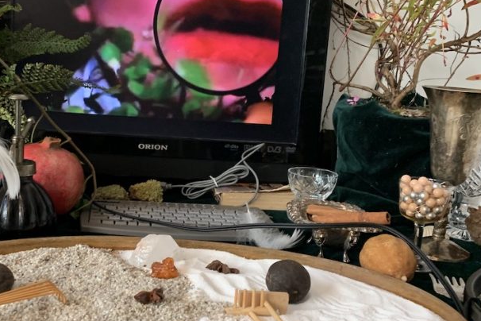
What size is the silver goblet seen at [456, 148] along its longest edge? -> Around 211 mm, longest side.
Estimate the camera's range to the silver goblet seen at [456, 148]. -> Estimated at 1048 mm.
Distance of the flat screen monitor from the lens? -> Roughly 1306 mm.
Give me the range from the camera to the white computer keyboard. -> About 1161 mm.
